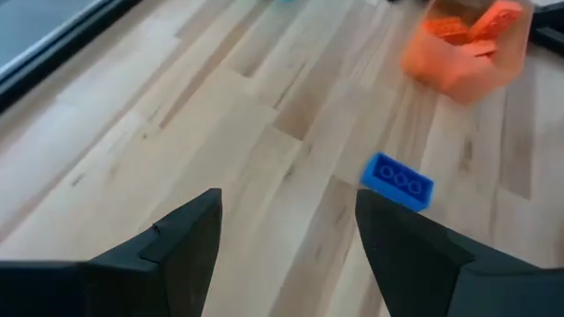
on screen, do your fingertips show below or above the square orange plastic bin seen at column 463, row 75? Below.
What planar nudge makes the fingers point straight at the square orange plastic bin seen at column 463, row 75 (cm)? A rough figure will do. Right 23 cm; up 2 cm.
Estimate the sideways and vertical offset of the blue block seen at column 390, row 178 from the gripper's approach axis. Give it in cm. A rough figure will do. Right 12 cm; down 8 cm.
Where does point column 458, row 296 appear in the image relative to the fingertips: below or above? Below.
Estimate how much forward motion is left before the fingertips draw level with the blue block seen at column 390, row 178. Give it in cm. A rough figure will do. ~19 cm.
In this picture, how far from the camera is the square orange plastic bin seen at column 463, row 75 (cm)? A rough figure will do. ~37 cm.
